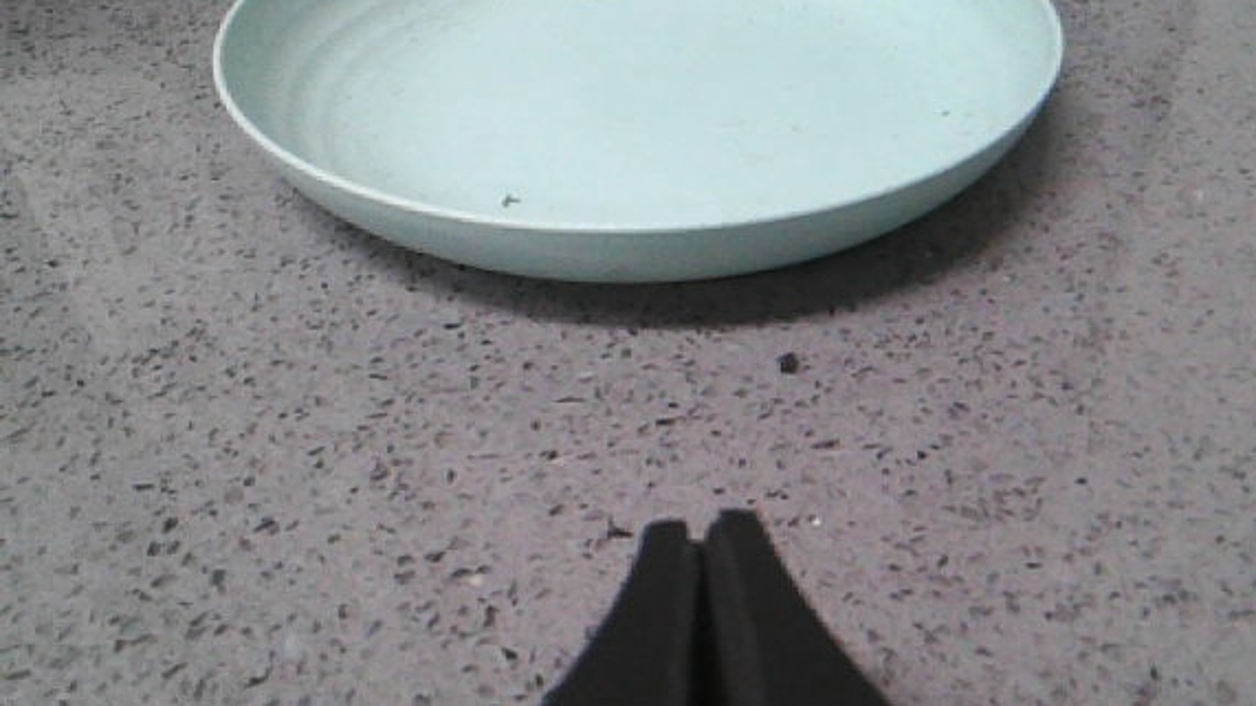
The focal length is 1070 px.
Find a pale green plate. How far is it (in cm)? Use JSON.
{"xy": [638, 62], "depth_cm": 29.6}
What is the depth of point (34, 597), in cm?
16.1
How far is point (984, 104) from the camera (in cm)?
26.7
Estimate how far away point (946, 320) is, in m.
0.21
